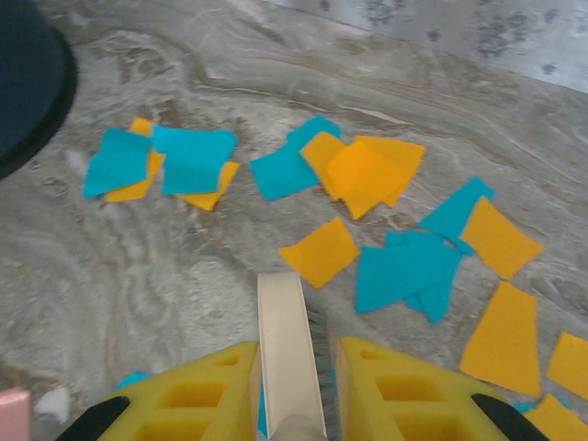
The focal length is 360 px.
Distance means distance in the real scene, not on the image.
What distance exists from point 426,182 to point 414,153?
2.8 cm

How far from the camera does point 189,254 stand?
266 millimetres

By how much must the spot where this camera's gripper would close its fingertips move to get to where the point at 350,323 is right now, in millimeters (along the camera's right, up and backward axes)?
(38, -37, -158)

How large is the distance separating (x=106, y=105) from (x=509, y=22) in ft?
1.231

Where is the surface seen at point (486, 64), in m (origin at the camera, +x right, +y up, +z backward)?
(0.197, 0.161, -0.367)

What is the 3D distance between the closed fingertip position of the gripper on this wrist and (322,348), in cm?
15.9

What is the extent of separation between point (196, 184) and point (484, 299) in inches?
9.35

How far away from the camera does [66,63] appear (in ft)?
1.049

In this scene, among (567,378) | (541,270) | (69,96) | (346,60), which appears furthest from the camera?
(346,60)

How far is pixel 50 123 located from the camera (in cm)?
29.8

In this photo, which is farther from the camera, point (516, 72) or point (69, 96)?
point (516, 72)

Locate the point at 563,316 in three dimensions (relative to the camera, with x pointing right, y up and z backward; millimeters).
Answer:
(197, -70, -261)

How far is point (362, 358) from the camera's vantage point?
7.8cm

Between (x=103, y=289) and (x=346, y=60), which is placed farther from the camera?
(x=346, y=60)

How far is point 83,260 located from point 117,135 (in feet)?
0.357

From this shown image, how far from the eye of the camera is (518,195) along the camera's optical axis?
0.303 meters

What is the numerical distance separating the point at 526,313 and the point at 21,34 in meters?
0.425

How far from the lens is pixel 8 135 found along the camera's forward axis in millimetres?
272

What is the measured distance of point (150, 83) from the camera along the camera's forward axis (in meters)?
0.333

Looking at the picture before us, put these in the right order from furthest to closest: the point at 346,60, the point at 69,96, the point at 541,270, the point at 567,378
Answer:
the point at 346,60 → the point at 69,96 → the point at 541,270 → the point at 567,378

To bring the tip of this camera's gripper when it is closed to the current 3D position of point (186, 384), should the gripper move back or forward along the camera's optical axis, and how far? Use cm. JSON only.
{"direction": "back", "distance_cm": 2.2}

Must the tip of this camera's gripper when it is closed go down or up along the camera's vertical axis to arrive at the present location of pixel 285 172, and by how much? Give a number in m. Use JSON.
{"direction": "up", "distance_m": 0.076}

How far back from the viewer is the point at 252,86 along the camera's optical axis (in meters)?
0.338

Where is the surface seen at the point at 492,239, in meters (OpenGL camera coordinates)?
(0.157, -0.015, -0.283)

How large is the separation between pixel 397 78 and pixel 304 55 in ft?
0.312

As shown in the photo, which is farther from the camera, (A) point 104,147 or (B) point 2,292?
(A) point 104,147

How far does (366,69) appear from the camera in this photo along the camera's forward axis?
0.355 m
